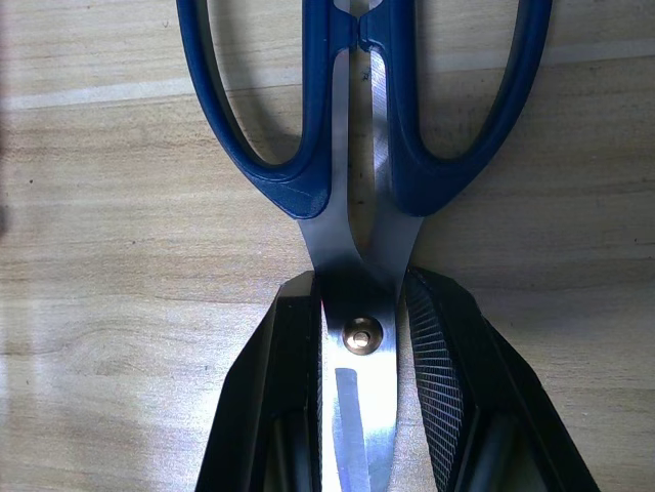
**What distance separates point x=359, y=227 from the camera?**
About 10.2 centimeters

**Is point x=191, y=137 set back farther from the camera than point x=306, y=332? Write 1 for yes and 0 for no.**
1

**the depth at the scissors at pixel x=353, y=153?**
About 10.0 centimeters

